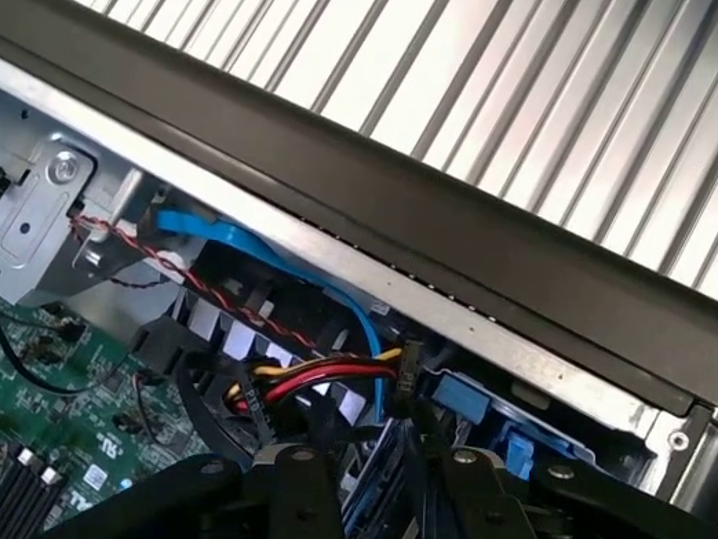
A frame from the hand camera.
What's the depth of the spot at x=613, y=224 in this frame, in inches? 13.3 inches
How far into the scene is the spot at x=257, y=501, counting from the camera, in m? 0.095 meters
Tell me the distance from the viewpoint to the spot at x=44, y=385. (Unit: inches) 12.9 inches
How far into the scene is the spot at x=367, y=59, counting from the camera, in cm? 38.3 centimeters
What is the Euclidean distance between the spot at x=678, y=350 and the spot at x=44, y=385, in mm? 338 millimeters
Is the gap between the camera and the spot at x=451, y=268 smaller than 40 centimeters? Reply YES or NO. YES
